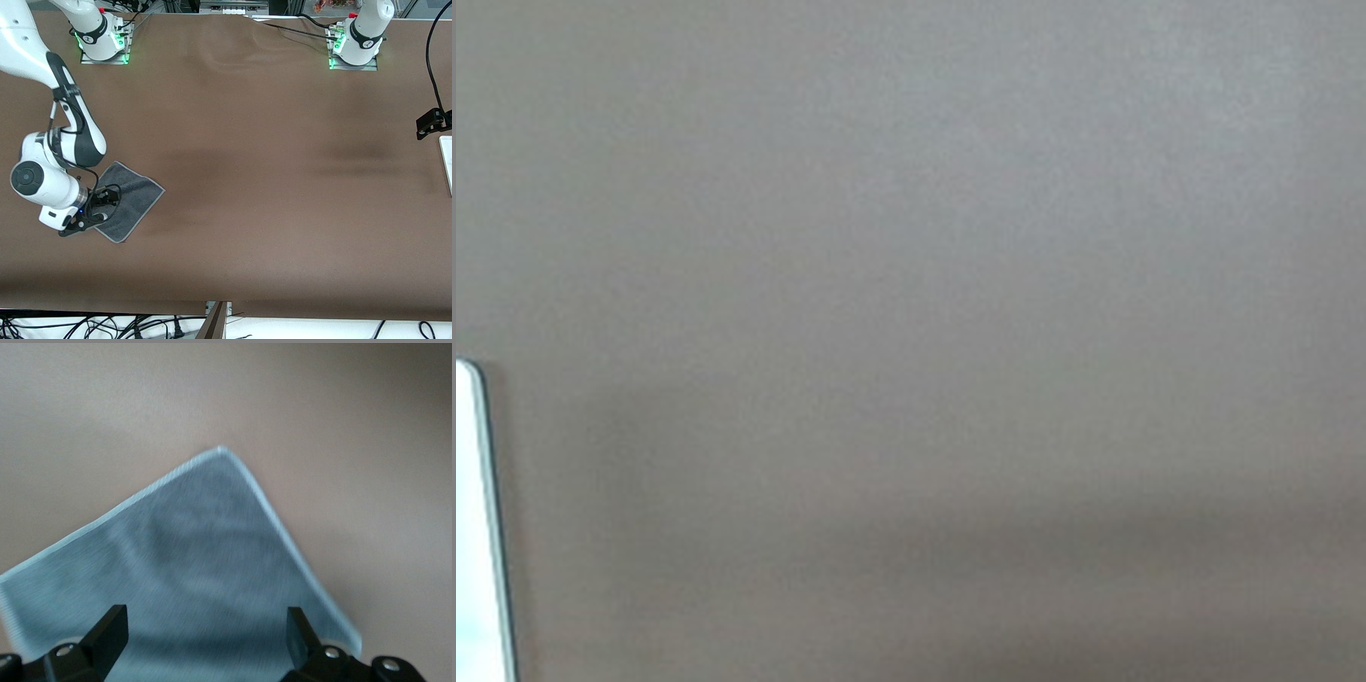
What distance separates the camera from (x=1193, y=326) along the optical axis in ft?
1.723

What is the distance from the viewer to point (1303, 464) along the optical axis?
520 millimetres

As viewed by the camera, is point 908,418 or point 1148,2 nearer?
point 1148,2

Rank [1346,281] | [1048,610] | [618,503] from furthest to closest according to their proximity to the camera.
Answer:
[618,503], [1048,610], [1346,281]

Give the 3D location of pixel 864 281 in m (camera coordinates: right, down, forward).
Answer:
(-0.019, -0.027, 0.554)

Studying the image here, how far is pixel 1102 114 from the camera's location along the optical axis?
526 mm

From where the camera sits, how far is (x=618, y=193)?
0.573 m

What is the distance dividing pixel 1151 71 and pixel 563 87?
10.55 inches

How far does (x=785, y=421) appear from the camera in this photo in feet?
1.859

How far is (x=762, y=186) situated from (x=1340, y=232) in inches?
10.37

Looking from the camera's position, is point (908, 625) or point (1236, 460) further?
point (908, 625)

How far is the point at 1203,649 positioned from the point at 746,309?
0.266 metres

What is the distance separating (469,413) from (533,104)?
146mm

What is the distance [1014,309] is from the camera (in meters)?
0.541

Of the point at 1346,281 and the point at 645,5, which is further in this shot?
the point at 645,5

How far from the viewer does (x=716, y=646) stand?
58.3 cm

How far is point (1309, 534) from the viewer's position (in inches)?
20.55

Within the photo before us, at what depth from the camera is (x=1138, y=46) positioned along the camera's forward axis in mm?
520

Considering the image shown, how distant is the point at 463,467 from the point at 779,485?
0.492ft

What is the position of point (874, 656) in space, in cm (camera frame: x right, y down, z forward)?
(-1.6, 15.0, 56.8)

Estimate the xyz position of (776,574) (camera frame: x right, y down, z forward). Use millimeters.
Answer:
(-62, 111, 574)

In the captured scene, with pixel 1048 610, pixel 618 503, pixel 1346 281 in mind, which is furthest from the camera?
pixel 618 503
